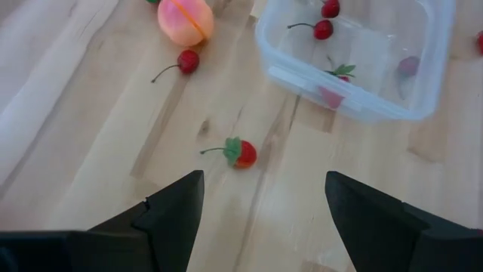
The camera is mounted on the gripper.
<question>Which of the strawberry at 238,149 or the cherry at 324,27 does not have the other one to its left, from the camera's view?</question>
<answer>the strawberry</answer>
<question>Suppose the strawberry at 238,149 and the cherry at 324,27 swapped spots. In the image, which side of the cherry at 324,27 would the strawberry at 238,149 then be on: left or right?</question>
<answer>right</answer>
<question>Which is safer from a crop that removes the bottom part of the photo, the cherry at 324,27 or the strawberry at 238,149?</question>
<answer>the cherry</answer>
